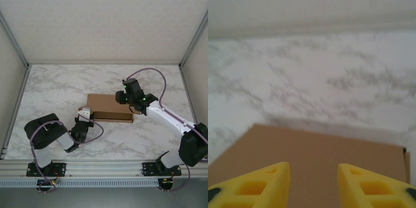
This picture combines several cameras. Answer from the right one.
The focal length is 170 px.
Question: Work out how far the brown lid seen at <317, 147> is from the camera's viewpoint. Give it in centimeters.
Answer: Around 28.9 cm

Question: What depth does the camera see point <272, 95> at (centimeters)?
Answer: Around 43.2 cm

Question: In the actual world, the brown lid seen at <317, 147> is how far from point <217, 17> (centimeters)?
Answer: Around 58.1 cm

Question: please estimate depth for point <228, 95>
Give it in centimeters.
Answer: Around 47.8 cm

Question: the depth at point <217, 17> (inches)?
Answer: Around 23.0 in

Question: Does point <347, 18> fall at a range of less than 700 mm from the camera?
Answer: Yes

